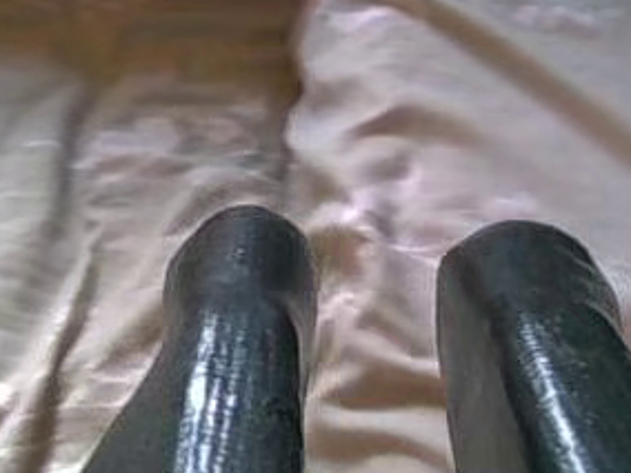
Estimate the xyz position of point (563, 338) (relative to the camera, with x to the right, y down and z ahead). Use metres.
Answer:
(0.021, 0.008, 0.074)

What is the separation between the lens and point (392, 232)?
41.1 centimetres

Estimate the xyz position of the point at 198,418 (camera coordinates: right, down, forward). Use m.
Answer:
(-0.008, 0.013, 0.064)

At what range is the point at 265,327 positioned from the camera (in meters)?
0.077

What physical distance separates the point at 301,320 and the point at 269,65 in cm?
54.4

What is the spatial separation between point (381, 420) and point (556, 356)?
296 millimetres

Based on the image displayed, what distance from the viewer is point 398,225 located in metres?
0.414

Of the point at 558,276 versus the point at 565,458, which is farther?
the point at 558,276

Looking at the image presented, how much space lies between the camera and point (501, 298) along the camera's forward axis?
0.083 m

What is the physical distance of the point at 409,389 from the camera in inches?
14.13

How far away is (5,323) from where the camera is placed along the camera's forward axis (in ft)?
1.536

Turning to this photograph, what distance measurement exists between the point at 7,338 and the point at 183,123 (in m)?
0.188

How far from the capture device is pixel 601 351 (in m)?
0.073

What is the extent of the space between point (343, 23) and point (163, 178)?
0.145m

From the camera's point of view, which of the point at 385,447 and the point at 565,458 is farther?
the point at 385,447

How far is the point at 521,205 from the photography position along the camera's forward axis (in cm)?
42.2

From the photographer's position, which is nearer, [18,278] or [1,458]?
[1,458]

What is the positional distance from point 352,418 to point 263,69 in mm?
316

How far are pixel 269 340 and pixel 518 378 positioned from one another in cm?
2.1

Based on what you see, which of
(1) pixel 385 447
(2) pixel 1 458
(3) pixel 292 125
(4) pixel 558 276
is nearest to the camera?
(4) pixel 558 276

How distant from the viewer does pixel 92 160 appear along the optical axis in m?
0.554

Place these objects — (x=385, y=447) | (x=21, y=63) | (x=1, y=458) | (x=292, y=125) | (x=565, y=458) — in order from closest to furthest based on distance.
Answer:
(x=565, y=458), (x=385, y=447), (x=1, y=458), (x=292, y=125), (x=21, y=63)

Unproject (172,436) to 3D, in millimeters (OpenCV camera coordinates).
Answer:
(-10, 14, 64)
